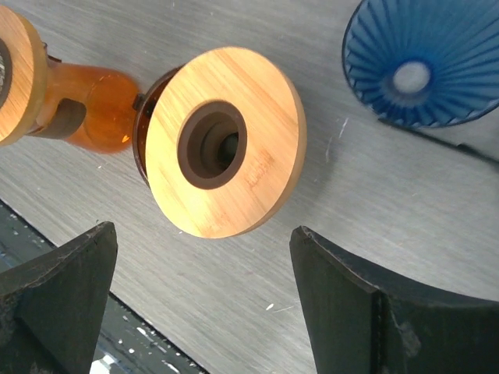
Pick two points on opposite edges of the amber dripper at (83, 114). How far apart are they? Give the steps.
Actual size ≈ 7.7 cm
Edge pixels: (76, 145), (96, 67)
Size in pixels = sqrt((96 - 76)^2 + (145 - 67)^2) = 81 px
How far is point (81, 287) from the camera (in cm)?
10.9
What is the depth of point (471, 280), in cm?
24.8
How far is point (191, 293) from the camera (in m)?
0.341
